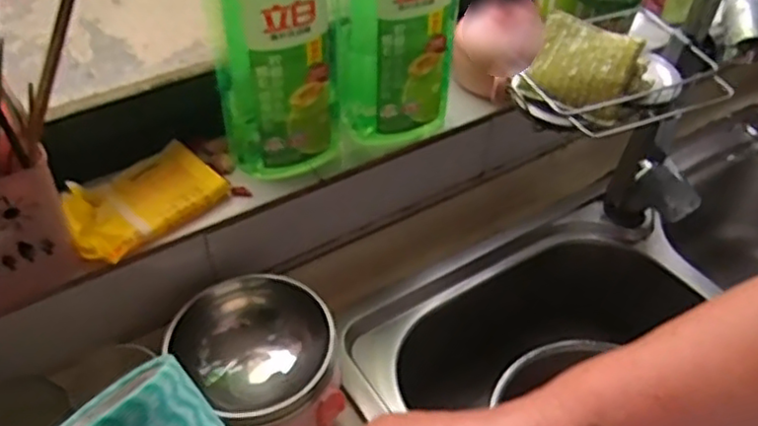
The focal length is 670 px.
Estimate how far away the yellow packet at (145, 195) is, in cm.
59.7
